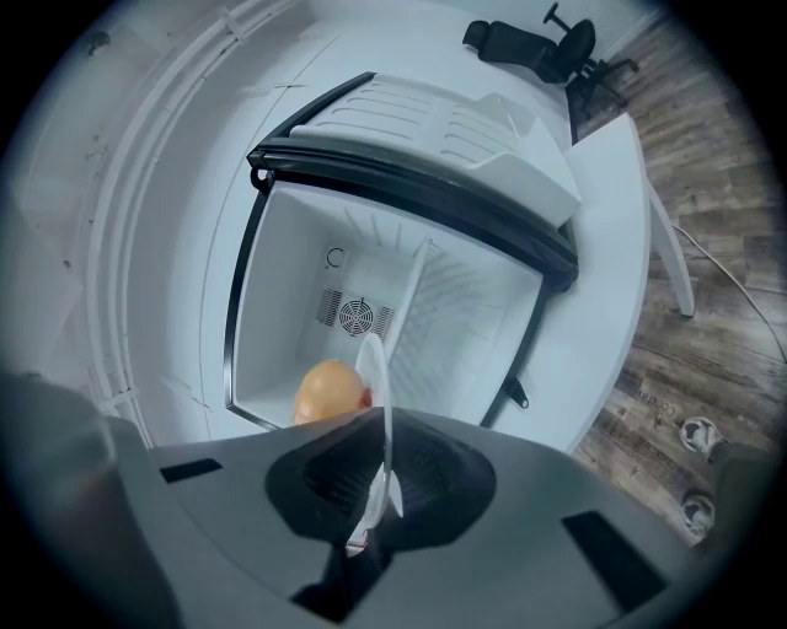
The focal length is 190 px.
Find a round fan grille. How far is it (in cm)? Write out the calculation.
Location: (353, 315)
Edges: (344, 327), (368, 306)
Size in the image = sqrt((368 - 344)**2 + (327 - 306)**2) = 32 px
True size ~ 7.5 cm
Depth = focal length * true size / size in the image = 190 * 7.5 / 32 = 44.5 cm
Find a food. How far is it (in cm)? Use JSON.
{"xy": [332, 390], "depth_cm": 13.7}
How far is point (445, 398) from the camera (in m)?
0.402
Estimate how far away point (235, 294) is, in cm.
23.0
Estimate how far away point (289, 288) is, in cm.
34.5
